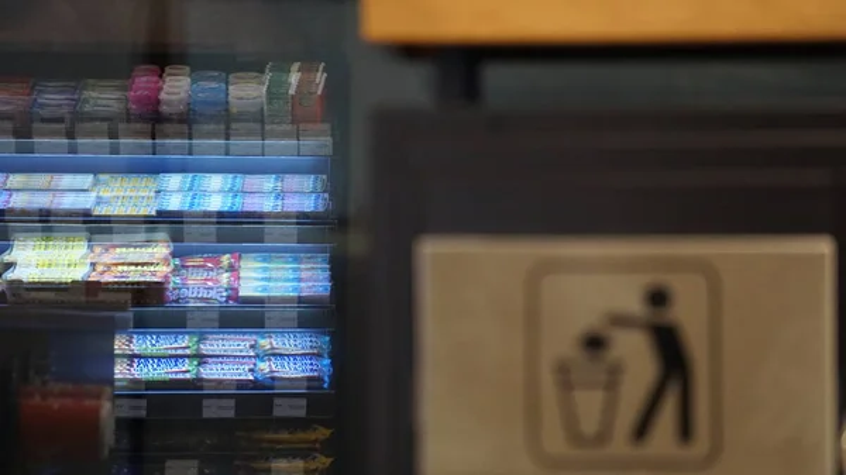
- the spot at (702, 408)–the display shelf located at (224, 405) distance: 1.39 m
- sensor-to-spot at (78, 231) distance: 2.92 m
- the spot at (40, 362)–the spot at (72, 64) distance: 0.59 m
- depth at the display shelf located at (224, 405): 2.89 m
- depth at the spot at (702, 408): 1.70 m
- the spot at (40, 362) camera range: 2.69 m
